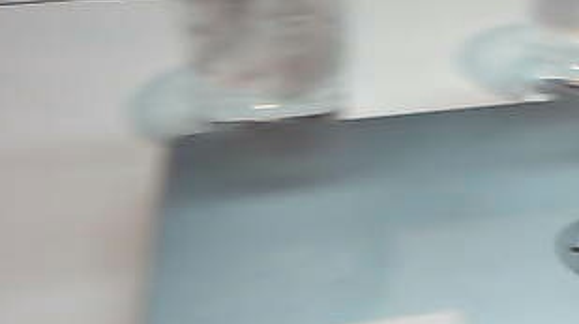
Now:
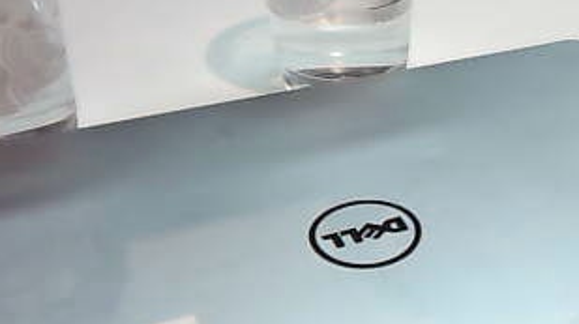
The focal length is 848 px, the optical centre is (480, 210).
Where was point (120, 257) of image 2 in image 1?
[389, 245]
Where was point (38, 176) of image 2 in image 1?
[316, 160]
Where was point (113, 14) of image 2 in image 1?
[376, 12]
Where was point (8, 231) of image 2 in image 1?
[290, 207]
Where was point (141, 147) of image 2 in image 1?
[406, 141]
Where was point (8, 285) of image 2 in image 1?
[291, 258]
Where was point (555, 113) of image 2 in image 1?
out of view
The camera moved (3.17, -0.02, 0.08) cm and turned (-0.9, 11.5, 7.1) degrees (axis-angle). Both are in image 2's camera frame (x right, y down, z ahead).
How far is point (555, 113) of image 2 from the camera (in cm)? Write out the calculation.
In image 1: out of view, so can't triangulate
Estimated depth ≈ 38.9 cm
